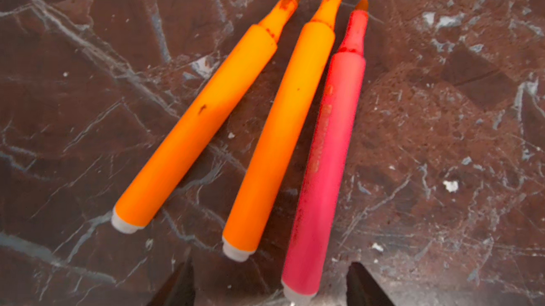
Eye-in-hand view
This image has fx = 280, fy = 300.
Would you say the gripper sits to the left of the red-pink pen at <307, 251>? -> yep
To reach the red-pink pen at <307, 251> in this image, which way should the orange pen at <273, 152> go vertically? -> down
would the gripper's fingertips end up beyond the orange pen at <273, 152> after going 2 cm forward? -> nope
